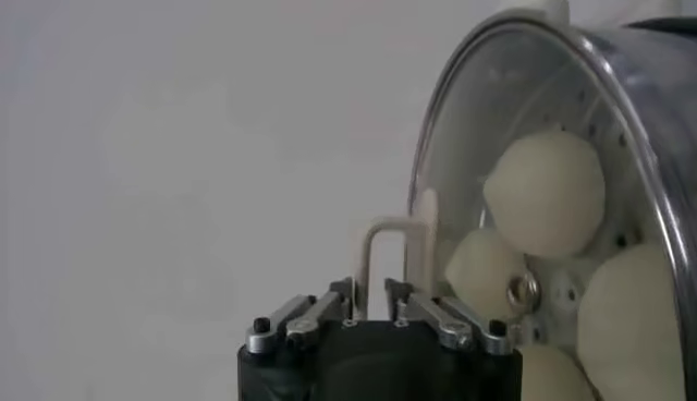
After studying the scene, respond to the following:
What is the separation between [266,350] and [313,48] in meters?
0.461

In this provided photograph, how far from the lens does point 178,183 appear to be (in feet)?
1.654

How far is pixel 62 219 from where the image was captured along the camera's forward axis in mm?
493

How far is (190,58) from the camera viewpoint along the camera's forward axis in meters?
0.502

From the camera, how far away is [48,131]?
0.491 meters

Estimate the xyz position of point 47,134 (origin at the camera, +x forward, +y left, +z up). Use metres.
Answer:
(0.491, 0.420, 0.093)

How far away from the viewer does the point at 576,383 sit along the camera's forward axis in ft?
0.610

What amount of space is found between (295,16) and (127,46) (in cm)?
23.8

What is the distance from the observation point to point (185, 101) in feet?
1.650

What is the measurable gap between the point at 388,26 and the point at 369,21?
2.8cm

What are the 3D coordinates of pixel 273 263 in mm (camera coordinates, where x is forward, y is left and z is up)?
(513, 110, -87)

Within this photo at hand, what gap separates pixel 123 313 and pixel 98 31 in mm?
395

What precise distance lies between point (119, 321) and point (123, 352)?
43mm

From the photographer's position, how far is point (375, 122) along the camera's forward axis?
20.56 inches

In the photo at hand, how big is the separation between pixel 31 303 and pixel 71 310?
0.053m

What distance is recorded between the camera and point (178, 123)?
0.503 metres

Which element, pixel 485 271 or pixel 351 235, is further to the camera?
pixel 351 235

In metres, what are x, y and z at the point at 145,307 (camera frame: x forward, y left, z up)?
(0.501, 0.289, -0.149)

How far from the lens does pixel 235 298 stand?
51.0 cm

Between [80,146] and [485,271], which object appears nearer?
[485,271]
